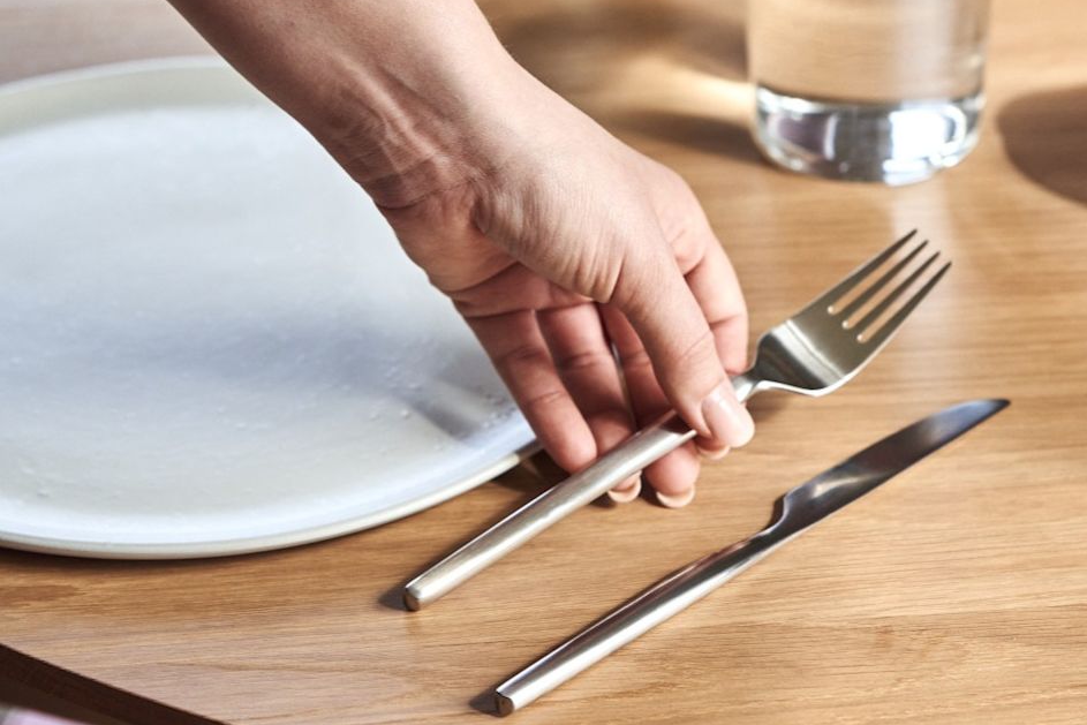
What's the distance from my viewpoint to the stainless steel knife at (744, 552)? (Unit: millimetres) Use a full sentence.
From the viewpoint of this photo, the stainless steel knife at (744, 552) is 1008 mm away.
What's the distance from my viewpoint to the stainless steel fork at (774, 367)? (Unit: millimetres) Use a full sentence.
From the viewpoint of this photo, the stainless steel fork at (774, 367) is 1068 mm away.
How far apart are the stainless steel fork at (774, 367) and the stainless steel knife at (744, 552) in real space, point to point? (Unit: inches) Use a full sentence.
The segment joining the stainless steel fork at (774, 367) and the stainless steel knife at (744, 552) has a length of 3.0 in.
